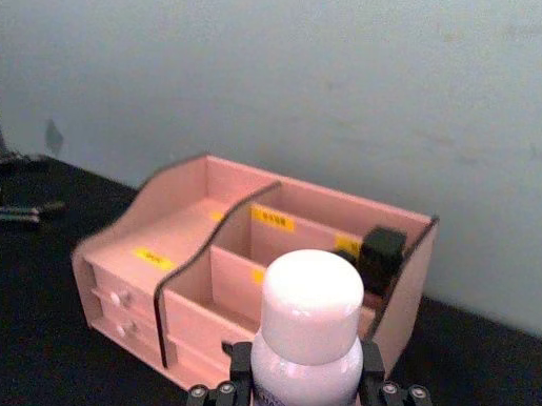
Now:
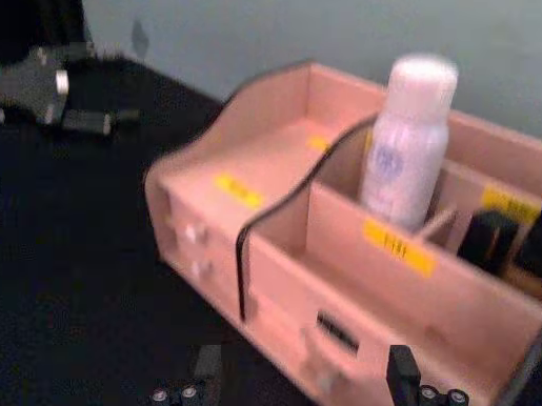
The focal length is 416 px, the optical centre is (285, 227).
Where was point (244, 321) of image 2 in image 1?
[166, 367]
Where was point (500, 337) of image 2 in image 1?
hidden
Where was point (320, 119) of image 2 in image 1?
[217, 197]
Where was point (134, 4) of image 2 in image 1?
[48, 108]
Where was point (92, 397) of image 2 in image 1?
out of view
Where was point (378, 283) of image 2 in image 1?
hidden
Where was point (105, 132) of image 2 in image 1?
[35, 221]
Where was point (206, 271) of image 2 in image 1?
[130, 331]
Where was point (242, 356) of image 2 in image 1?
[166, 396]
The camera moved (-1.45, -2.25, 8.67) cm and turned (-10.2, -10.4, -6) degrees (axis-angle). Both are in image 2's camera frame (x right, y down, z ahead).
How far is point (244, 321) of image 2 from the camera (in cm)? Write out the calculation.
Same point in image 1: (166, 367)
Lens distortion: small
Without the rotation = (166, 367) rotated by (10.2, 10.4, 6) degrees = (238, 277)
Shift in y = 277 − 321 = -44 px
Pixels from centre = 277 − 227 = 50 px
Depth = (focal length × move down − pixels from centre × move ahead) ÷ shift = (416 × (-2.25) − 50 × 8.67) ÷ (-44) = (-936 − 433.5) ÷ (-44) = -1369.5 ÷ (-44) = 31.1 cm
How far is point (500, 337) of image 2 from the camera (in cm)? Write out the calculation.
Same point in image 1: hidden, so can't triangulate
Depth ≈ 22.2 cm
